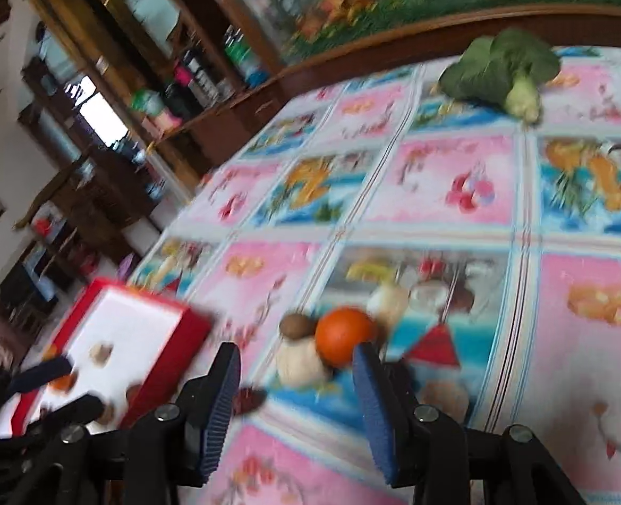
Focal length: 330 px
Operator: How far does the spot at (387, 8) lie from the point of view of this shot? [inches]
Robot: I'd say 37.3 inches.
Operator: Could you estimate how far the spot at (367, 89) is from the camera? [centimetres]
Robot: It's roughly 46.5 centimetres from the lens.
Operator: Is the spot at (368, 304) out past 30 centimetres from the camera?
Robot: No
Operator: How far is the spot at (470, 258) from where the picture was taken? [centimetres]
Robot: The camera is 18.8 centimetres from the spot at (470, 258).
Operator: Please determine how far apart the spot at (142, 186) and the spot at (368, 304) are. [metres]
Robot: 3.758 metres
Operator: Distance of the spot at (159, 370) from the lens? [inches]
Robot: That's 8.5 inches.
